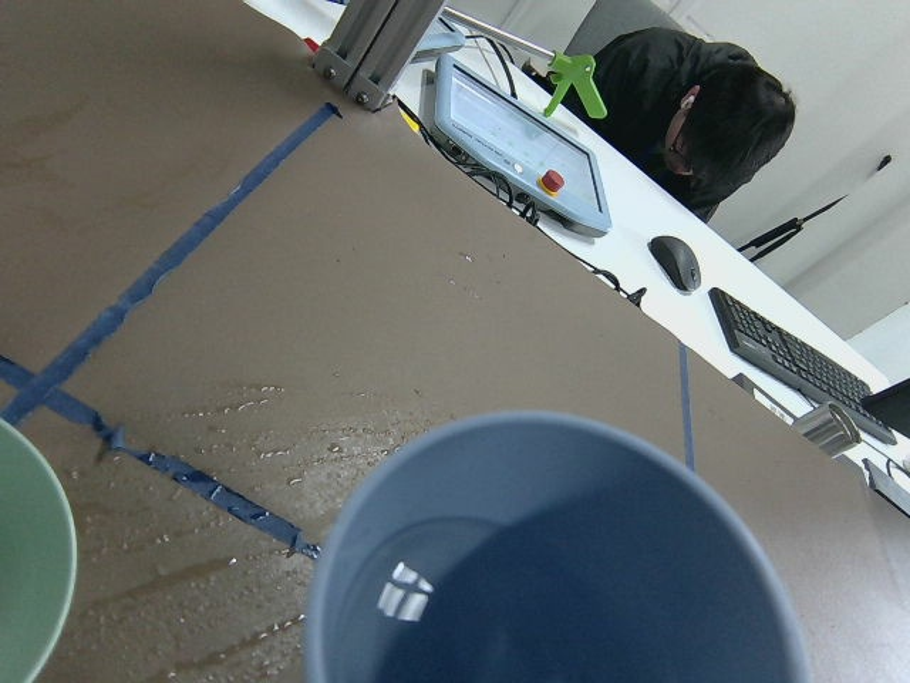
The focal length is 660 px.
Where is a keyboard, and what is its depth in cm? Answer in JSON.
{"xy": [757, 340], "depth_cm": 103.3}
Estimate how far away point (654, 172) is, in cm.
141.4
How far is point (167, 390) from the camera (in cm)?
30.3
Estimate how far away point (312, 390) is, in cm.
35.3
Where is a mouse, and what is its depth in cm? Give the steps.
Pixel: (671, 252)
Edge pixels: (660, 236), (697, 287)
Apparent size = √((697 − 660)² + (287 − 236)²) = 63 px
Real size ≈ 9.8 cm
Depth = focal length × real size / apparent size = 660 × 9.8 / 63 = 102.7 cm
